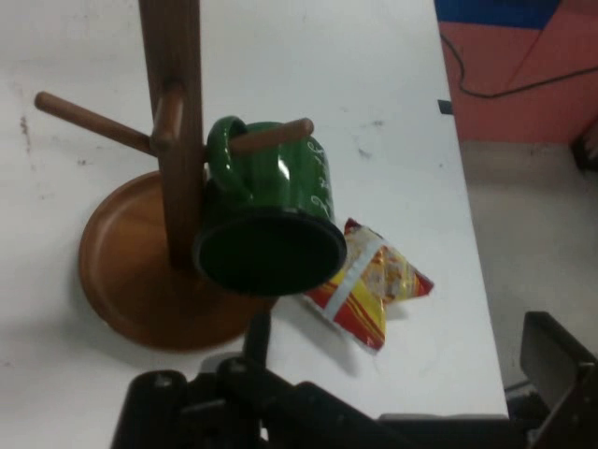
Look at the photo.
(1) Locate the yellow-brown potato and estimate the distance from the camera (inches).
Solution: Not in frame
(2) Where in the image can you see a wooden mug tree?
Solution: column 171, row 112
